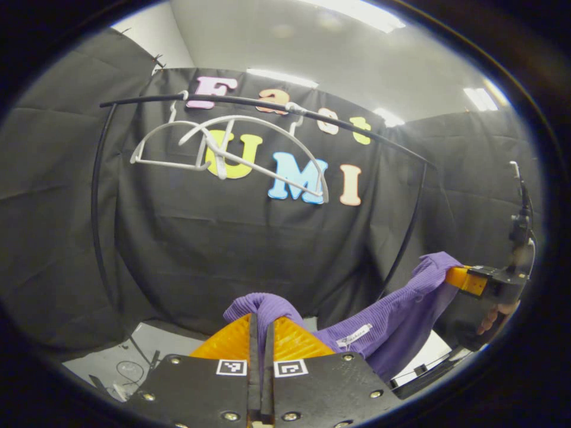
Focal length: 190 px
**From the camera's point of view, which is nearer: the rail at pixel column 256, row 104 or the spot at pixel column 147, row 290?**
the rail at pixel column 256, row 104

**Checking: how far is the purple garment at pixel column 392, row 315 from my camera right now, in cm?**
18.2 centimeters

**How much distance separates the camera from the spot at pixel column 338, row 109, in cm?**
102.7 centimeters

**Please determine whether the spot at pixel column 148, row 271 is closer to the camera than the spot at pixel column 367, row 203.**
yes

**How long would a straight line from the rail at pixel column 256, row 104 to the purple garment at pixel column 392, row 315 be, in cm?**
48.4 centimeters

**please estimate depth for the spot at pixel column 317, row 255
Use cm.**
113.2 centimeters

